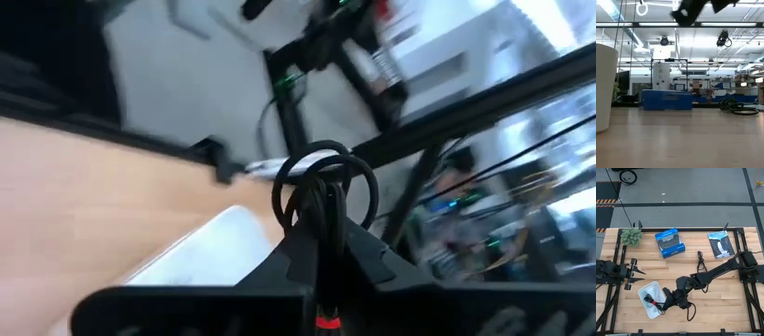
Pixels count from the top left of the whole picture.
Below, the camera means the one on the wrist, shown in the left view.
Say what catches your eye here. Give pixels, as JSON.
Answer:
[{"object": "black coiled USB-C cable", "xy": [322, 186]}]

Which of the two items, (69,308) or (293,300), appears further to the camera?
(69,308)

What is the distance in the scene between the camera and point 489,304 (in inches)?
1.37

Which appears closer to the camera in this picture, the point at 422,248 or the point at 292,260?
the point at 292,260

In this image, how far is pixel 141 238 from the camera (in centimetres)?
24.9

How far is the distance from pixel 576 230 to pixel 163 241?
4.880 metres

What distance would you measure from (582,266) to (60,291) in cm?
495.8

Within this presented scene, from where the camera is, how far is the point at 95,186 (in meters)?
0.233

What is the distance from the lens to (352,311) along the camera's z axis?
7.7 centimetres

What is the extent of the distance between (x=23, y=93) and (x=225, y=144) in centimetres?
19.6

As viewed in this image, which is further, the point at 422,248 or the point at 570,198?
the point at 570,198

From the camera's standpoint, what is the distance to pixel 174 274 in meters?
0.249

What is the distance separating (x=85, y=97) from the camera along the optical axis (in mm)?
252

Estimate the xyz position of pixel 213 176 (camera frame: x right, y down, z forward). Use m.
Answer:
(-0.096, 0.008, 0.348)

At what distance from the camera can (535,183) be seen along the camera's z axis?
3923mm

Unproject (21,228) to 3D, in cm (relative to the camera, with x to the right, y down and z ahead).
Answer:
(-17.2, 3.7, 18.7)

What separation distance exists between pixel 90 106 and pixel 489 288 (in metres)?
0.304

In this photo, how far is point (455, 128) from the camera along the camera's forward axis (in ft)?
1.238
